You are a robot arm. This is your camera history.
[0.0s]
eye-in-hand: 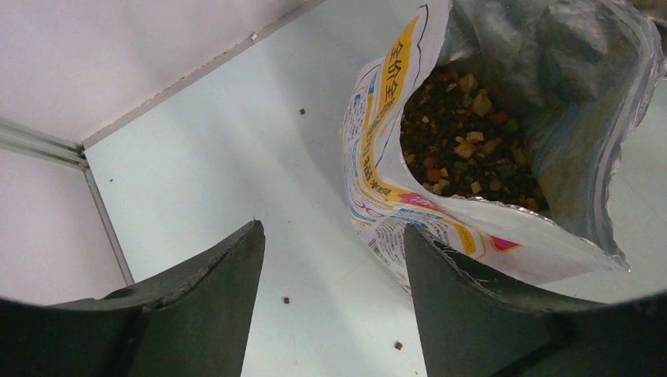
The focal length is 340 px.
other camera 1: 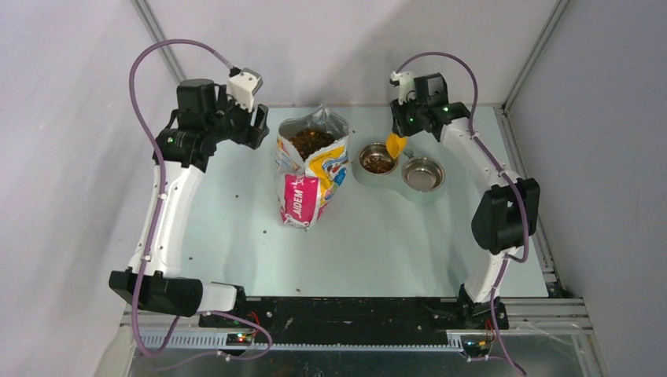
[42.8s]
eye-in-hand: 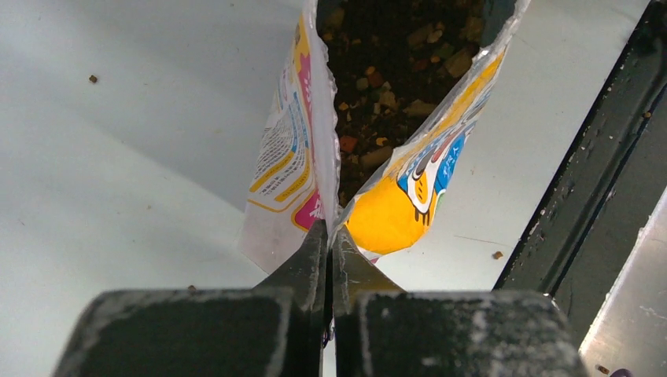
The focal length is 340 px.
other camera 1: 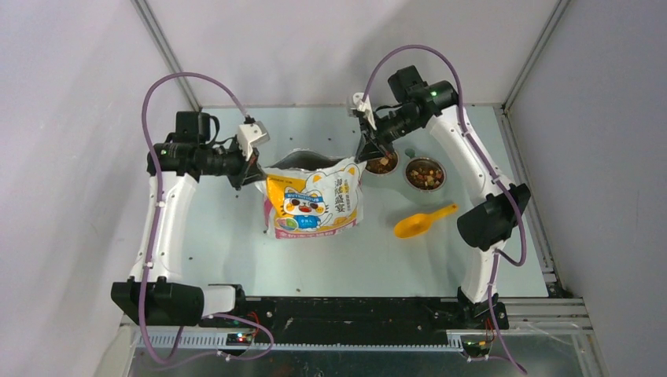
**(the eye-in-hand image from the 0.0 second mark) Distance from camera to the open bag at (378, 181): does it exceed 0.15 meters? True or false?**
true

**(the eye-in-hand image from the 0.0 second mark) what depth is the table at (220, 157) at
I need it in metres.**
It's roughly 0.533 meters from the lens.

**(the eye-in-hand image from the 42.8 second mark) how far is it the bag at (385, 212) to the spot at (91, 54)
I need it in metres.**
Best guess: 0.435 meters.

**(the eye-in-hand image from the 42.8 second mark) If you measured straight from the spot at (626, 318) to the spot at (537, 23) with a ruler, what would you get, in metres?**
Around 0.381 meters, point to point.

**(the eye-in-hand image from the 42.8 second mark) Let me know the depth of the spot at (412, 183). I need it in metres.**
Its depth is about 0.201 meters.

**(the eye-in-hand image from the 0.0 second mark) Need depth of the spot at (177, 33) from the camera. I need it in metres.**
Maybe 0.503 meters.

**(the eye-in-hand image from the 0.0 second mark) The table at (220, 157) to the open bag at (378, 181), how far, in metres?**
Around 0.377 meters, point to point.

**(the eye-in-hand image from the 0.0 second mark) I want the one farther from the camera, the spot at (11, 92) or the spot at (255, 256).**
I think the spot at (11, 92).

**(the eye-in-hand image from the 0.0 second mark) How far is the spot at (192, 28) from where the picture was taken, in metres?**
Approximately 0.506 meters.

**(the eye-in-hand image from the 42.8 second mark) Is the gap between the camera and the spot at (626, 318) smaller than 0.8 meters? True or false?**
true

